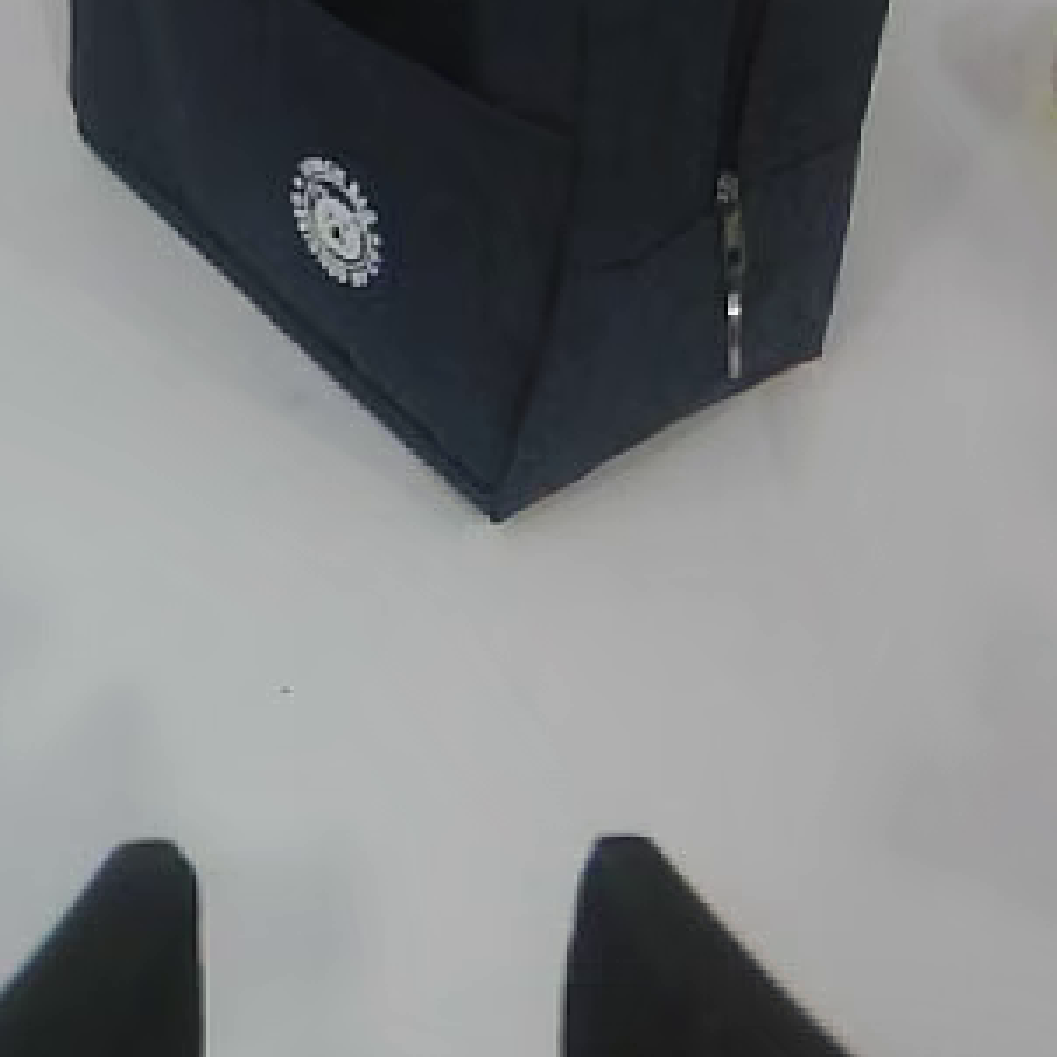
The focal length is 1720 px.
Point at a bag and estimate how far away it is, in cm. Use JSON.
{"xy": [477, 26], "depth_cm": 35.6}
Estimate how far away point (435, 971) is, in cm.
36.5
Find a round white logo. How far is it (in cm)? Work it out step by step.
Pixel: (337, 225)
Endpoints: (302, 165), (372, 282)
Size in pixels = √((372 − 302)² + (282 − 165)²) = 136 px
True size ≈ 3.3 cm
Distance = focal length × true size ÷ size in pixels = 1720 × 3.3 ÷ 136 = 41.7 cm
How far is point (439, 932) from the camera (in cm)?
37.1
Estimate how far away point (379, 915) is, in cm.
37.3
